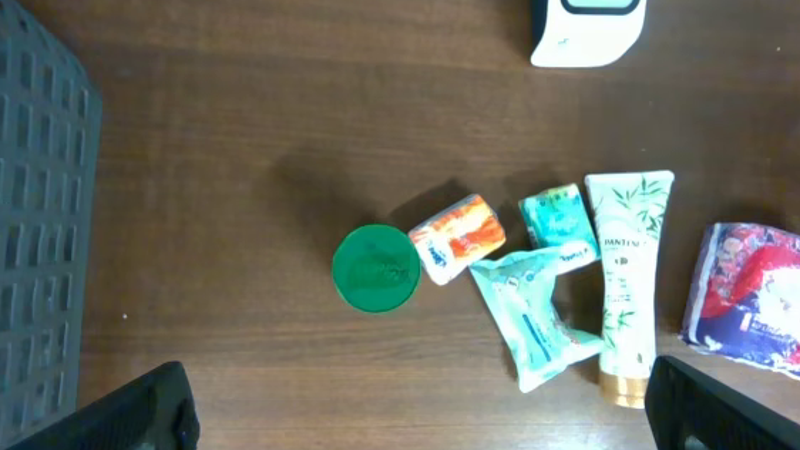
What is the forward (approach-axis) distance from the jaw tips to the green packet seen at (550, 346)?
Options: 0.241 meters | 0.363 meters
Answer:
0.241 meters
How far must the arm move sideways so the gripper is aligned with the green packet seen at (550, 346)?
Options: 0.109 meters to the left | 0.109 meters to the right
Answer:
0.109 meters to the right
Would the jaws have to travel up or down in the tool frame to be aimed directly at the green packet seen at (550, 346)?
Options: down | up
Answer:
down
